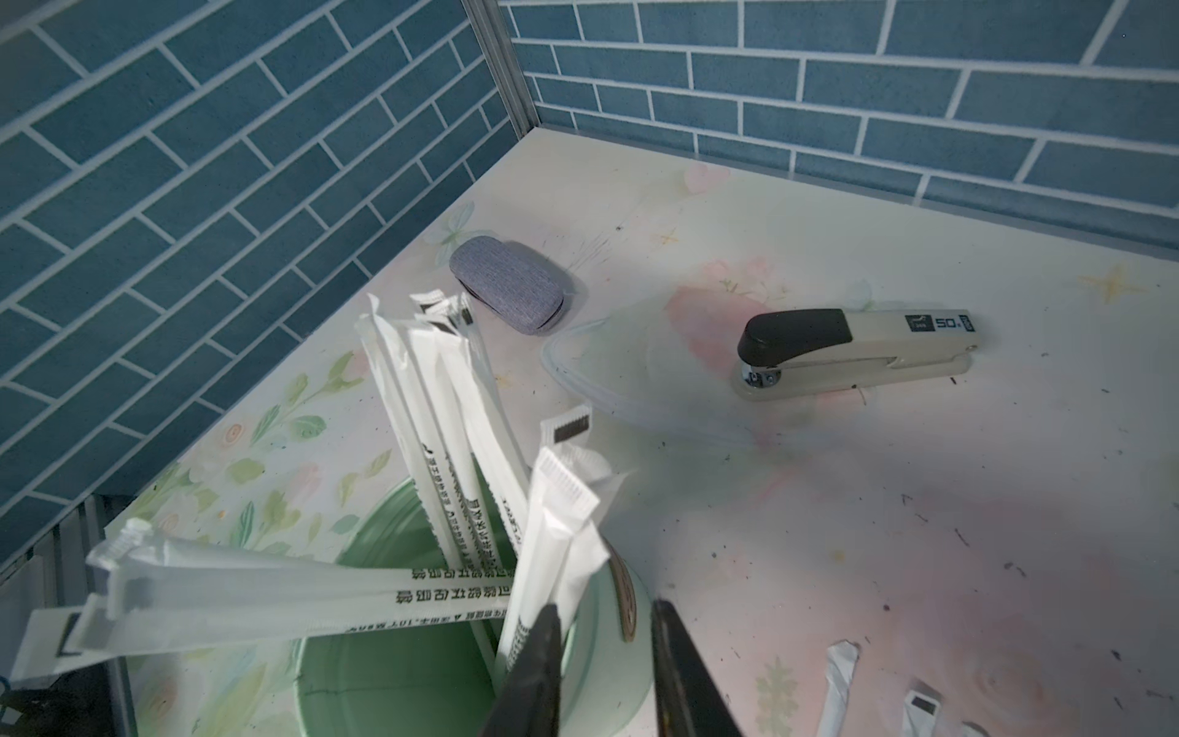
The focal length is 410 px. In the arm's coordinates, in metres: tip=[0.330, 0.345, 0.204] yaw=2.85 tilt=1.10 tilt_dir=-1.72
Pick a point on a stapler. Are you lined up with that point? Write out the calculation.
Stapler: at (855, 348)
Where the gripper would land if it went straight down: (685, 666)
Gap right in the image: about 0.134 m
Gap up in the image: about 0.161 m
Image right, in the arm's axes = (cos(yaw), sin(yaw)) = (cos(2.85), sin(2.85)) = (-0.958, 0.287)
Image up, in the arm's axes = (-sin(yaw), cos(yaw)) = (-0.287, -0.958)
Move = gap right * image right + gap up * image up = 0.134 * (-0.958, 0.287) + 0.161 * (-0.287, -0.958) = (-0.175, -0.116) m
Goal = tip + move = (0.330, 0.345) + (-0.175, -0.116) = (0.155, 0.229) m
Length of the move = sqrt((-0.175)^2 + (-0.116)^2) = 0.210 m
Lined up (within 0.02 m)? 0.210 >= 0.02, so no
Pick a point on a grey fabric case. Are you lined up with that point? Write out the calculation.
Grey fabric case: at (508, 280)
Where the gripper would land if it went straight down: (685, 666)
Gap right in the image: about -0.132 m
Gap up in the image: about 0.297 m
Image right, in the arm's axes = (cos(yaw), sin(yaw)) = (cos(2.85), sin(2.85)) = (-0.958, 0.287)
Image up, in the arm's axes = (-sin(yaw), cos(yaw)) = (-0.287, -0.958)
Move = gap right * image right + gap up * image up = -0.132 * (-0.958, 0.287) + 0.297 * (-0.287, -0.958) = (0.041, -0.322) m
Goal = tip + move = (0.330, 0.345) + (0.041, -0.322) = (0.371, 0.023) m
Length of the move = sqrt(0.041^2 + (-0.322)^2) = 0.325 m
Lined up (within 0.02 m)? 0.325 >= 0.02, so no
